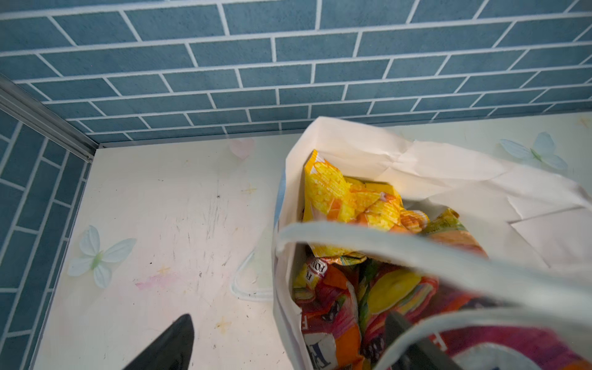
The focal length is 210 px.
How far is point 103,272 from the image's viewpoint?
0.364 meters

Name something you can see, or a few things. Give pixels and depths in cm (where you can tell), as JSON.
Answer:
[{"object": "paper bag", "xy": [384, 150]}, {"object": "snacks", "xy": [346, 198], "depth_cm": 16.4}]

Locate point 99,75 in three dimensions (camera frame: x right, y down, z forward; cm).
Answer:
(-30.3, -19.3, 33.4)

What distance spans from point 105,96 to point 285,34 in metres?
0.334

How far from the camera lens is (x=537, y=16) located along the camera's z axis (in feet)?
0.958

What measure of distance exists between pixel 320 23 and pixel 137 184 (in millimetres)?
421

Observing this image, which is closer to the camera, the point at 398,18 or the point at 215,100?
the point at 398,18

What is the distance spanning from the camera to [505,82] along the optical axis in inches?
15.30

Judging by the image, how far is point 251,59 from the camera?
324mm

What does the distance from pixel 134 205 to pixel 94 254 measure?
0.329 ft

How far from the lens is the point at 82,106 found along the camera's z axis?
38.7 centimetres

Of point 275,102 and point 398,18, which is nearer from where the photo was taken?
point 398,18

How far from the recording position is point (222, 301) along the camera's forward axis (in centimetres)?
34.0

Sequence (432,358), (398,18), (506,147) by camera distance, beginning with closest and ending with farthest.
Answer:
1. (432,358)
2. (398,18)
3. (506,147)

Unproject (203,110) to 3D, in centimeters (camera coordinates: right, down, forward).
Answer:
(-16.8, -17.1, 41.3)

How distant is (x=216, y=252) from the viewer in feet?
1.206

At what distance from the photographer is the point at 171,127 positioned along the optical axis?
45.1 centimetres

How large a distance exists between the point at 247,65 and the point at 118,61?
0.193 m
